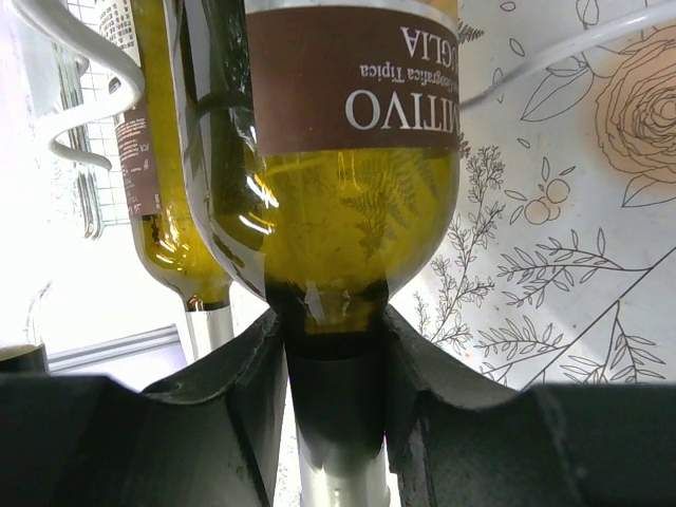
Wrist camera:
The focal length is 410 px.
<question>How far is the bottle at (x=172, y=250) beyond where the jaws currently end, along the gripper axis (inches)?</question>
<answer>3.3 in</answer>
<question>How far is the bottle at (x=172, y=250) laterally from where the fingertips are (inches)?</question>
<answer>left 4.0 in</answer>
